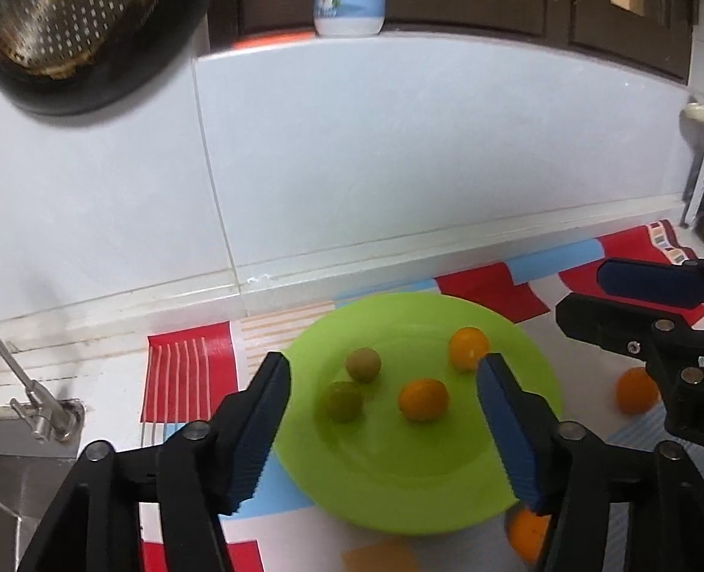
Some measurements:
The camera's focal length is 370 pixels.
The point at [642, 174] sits 0.387 m from the camera.
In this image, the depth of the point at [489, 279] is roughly 0.363 m.
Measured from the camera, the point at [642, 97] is 0.309 m away.
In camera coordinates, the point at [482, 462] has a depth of 0.217 m.
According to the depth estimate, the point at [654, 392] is 0.211 m from the camera.
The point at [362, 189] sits 0.310 m from the camera.
